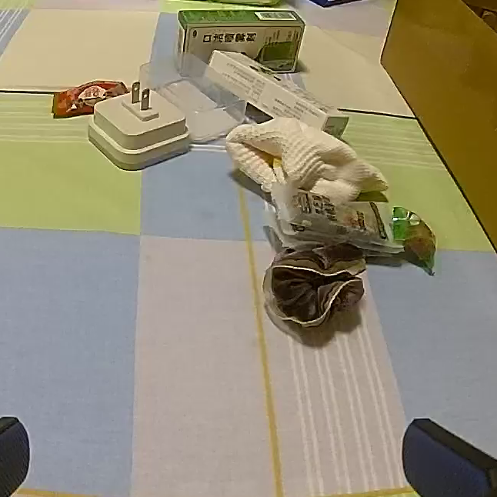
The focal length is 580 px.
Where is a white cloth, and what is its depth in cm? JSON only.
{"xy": [315, 161], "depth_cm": 37.8}
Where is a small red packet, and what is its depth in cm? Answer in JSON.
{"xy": [71, 102], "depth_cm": 45.7}
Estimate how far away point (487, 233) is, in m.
0.42
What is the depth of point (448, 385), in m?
0.32
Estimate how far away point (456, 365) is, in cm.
33.3
